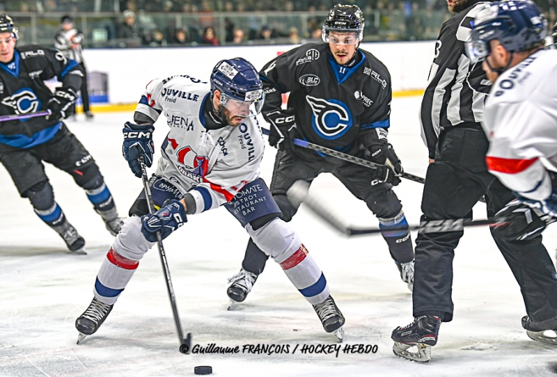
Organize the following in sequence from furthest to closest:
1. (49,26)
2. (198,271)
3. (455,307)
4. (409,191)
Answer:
(49,26) > (409,191) > (198,271) > (455,307)

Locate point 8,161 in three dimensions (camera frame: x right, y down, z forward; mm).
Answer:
(-1387, -141, 8055)

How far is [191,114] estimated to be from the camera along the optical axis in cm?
551

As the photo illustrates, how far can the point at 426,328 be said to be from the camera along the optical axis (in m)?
5.02

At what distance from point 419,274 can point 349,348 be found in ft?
1.50

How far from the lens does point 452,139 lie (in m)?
5.11

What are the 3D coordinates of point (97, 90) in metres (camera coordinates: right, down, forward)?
(-2.27, -1.22, 19.61)

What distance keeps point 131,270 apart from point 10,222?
435 centimetres

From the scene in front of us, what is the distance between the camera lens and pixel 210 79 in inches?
212

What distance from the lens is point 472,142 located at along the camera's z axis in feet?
16.5

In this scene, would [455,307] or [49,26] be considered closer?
[455,307]

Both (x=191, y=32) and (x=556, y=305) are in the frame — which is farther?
(x=191, y=32)

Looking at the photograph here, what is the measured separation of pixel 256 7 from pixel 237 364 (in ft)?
61.9

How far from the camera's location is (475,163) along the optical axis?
4.98 m

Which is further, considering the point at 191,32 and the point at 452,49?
the point at 191,32

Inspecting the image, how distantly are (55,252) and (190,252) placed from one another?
2.43 feet

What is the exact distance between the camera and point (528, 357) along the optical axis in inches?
203

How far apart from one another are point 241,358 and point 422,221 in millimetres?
755

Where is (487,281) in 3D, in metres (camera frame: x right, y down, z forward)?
(0.93, 0.41, 6.95)

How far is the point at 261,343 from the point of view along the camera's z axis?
5.51 metres

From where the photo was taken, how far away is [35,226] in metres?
9.47

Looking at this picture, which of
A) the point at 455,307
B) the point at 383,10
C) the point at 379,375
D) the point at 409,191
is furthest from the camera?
the point at 383,10

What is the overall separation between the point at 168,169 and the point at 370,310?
1.05m
